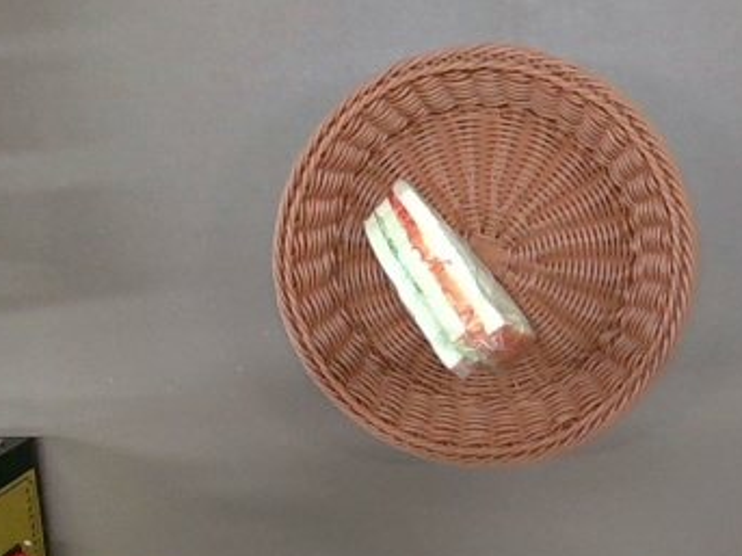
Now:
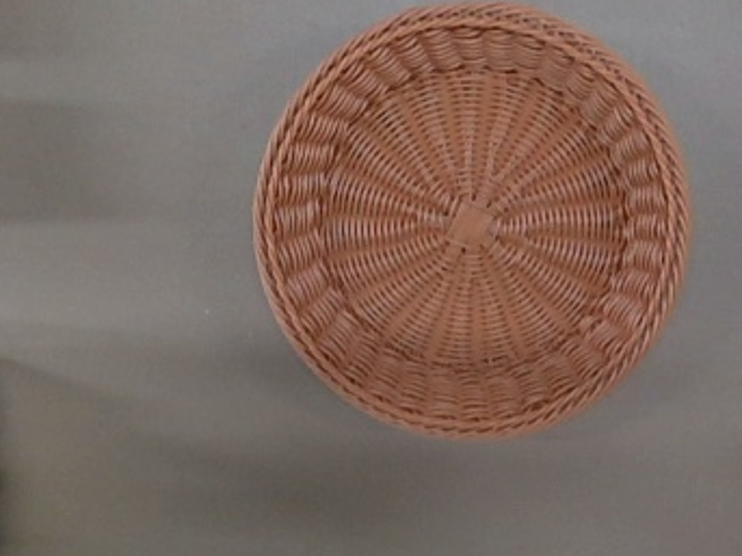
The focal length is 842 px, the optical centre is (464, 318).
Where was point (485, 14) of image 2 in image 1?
[472, 56]
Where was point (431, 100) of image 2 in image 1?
[430, 143]
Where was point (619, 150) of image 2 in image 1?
[617, 168]
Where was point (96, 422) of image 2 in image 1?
[146, 487]
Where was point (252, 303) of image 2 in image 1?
[281, 356]
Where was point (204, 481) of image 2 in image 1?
[255, 532]
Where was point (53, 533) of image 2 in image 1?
out of view
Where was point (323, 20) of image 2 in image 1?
[318, 79]
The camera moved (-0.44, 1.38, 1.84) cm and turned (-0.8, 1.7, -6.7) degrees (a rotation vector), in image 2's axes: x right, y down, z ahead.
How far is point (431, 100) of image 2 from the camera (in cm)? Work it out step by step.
Match in image 1: (430, 143)
Lens distortion: small
Without the rotation = (430, 143) rotated by (0.8, -1.7, 6.7) degrees = (426, 126)
Disparity in y = 126 − 100 = 26 px
Pixels from centre = 126 − 318 = -192 px
Depth = (focal length × move down − pixels from centre × move ahead) ÷ disparity = (842 × 1.38 − (-192) × 1.84) ÷ 26 = (1161.96 − (-353.28)) ÷ 26 = 1515.24 ÷ 26 = 58.3 cm
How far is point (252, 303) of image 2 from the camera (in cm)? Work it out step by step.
Match in image 1: (281, 356)
Lens distortion: small
Without the rotation = (281, 356) rotated by (0.8, -1.7, 6.7) degrees = (252, 321)
Disparity in y = 321 − 303 = 18 px
Pixels from centre = 321 − 318 = 3 px
Depth = (focal length × move down − pixels from centre × move ahead) ÷ disparity = (842 × 1.38 − 3 × 1.84) ÷ 18 = (1161.96 − 5.52) ÷ 18 = 1156.44 ÷ 18 = 64.2 cm
